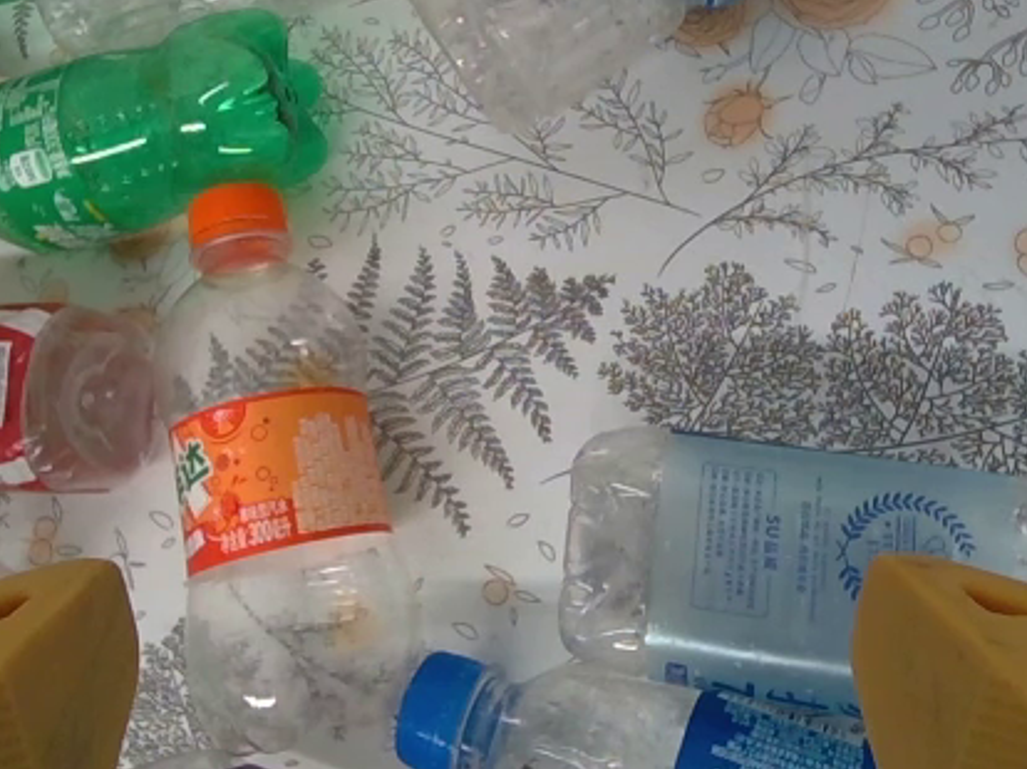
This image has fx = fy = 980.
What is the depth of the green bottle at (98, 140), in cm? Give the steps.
Actual size: about 5.8 cm
Opposite edges: (76, 60), (124, 235)
Size in the image = sqrt((124 - 76)^2 + (235 - 60)^2) = 181 px
Distance from the camera = focal length * actual size / size in the image = 980 * 5.8 / 181 = 31.4 cm
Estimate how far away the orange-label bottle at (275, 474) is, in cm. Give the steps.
Actual size: about 5.4 cm
Opposite edges: (179, 494), (376, 455)
Size in the image = sqrt((376 - 179)^2 + (494 - 455)^2) = 201 px
Distance from the camera = focal length * actual size / size in the image = 980 * 5.4 / 201 = 26.3 cm
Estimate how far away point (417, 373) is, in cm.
31.3
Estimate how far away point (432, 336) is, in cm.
31.5
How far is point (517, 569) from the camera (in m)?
0.287
